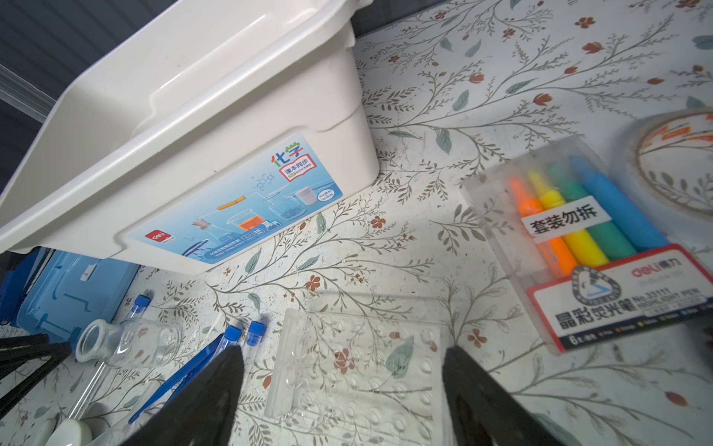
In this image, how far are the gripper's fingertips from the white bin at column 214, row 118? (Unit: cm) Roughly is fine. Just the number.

15

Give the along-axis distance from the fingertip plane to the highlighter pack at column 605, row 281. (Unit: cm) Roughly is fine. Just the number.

6

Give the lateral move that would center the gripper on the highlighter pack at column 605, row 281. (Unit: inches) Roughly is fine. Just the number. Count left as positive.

-7

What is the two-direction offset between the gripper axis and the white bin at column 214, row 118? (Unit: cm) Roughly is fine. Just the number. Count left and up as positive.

(8, 7)

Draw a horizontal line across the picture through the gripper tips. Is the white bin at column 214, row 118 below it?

no

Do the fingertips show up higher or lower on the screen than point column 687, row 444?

higher

